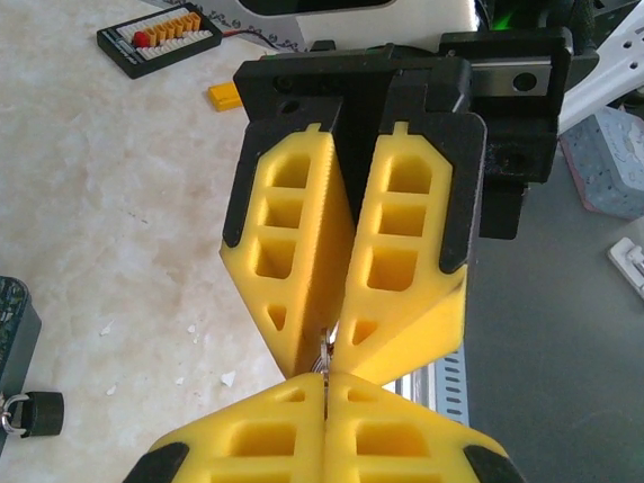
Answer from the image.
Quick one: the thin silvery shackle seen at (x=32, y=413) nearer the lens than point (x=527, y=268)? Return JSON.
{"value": true}
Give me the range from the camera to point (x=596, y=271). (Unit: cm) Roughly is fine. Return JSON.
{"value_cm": 66}
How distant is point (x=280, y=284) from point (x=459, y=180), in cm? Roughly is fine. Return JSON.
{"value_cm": 5}
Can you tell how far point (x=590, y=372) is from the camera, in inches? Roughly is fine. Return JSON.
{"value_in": 22}
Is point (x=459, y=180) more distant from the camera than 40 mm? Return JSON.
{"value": true}
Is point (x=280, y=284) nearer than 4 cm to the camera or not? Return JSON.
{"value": false}
